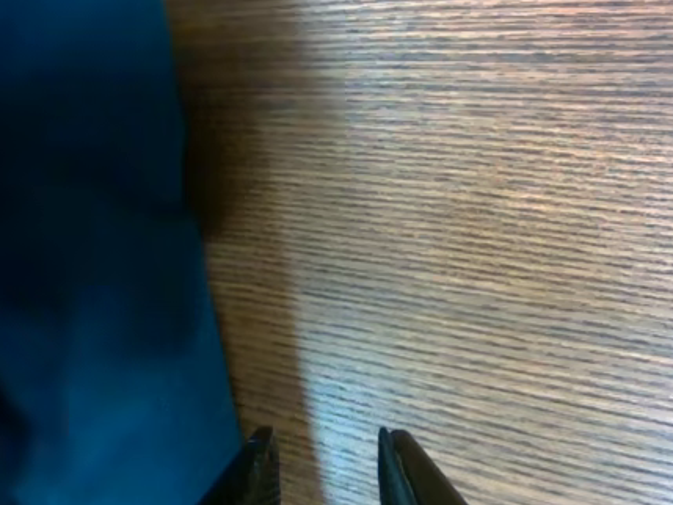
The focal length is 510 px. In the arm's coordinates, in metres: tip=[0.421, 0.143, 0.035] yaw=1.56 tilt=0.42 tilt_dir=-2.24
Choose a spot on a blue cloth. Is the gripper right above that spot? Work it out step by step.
Blue cloth: at (36, 386)
Where the gripper would land: (396, 367)
Offset right in the image ≈ -0.108 m
Offset up in the image ≈ -0.014 m
Image right, in the arm's axes = (cos(yaw), sin(yaw)) = (cos(1.56), sin(1.56)) = (0.011, 1.000)
Image up, in the arm's axes = (-sin(yaw), cos(yaw)) = (-1.000, 0.011)
Move = offset right × image right + offset up × image up = -0.108 × (0.011, 1.000) + (-0.014) × (-1.000, 0.011) = (0.013, -0.108) m
Target = tip + move = (0.421, 0.143) + (0.013, -0.108) = (0.434, 0.035) m
Length of the move = √(0.013² + (-0.108)²) = 0.109 m
Lined up (within 0.02 m)? 0.109 ≥ 0.02, so no
